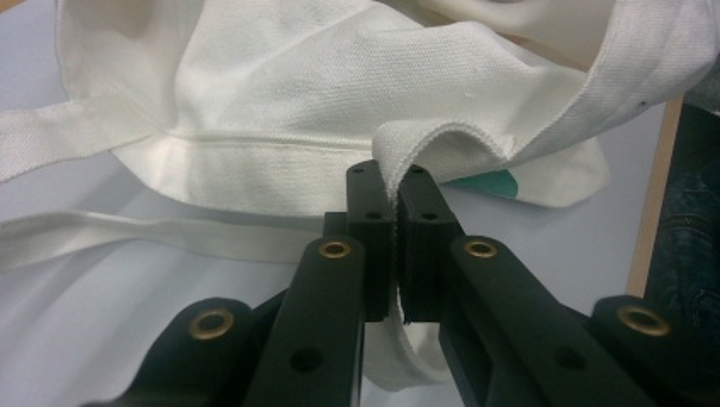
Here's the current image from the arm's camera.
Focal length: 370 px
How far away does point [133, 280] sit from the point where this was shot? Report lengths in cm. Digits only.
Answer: 18.6
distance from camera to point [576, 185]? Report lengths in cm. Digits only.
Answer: 21.0
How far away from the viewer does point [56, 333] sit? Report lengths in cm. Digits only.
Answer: 17.1
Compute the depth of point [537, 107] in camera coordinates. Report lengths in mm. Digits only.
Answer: 122
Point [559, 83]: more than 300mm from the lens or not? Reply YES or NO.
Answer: NO
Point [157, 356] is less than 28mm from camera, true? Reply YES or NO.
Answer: NO
